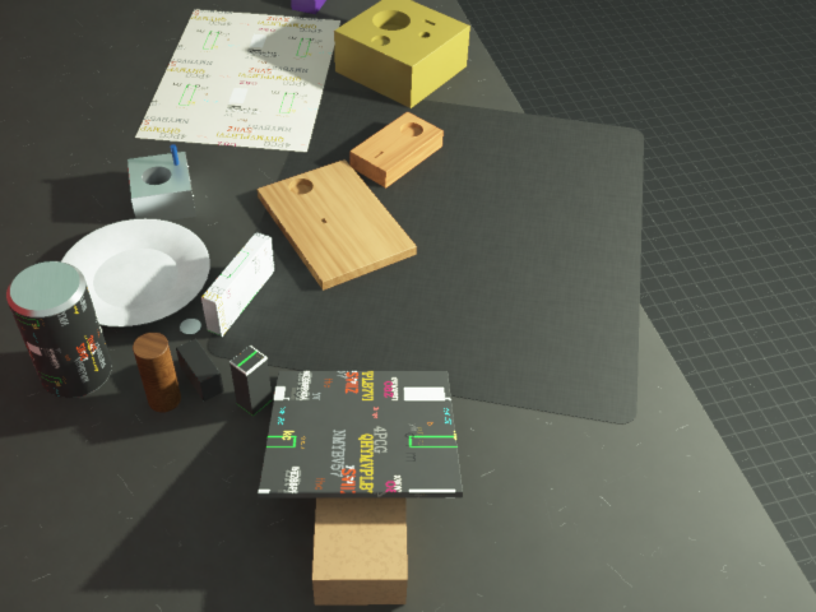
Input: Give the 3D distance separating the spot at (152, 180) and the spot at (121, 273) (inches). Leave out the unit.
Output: 5.2
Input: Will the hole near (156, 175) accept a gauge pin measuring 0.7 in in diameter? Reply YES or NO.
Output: YES
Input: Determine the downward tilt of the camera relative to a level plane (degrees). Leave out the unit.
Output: 48
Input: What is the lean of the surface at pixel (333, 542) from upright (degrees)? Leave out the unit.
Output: 90
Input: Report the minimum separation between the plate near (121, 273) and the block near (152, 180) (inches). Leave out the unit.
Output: 0.3
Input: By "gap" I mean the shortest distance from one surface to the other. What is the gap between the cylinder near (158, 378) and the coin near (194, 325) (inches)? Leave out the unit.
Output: 2.5
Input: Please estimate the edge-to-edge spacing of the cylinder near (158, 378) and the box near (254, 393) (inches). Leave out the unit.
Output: 2.1
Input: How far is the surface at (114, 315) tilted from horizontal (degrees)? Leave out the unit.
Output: 19
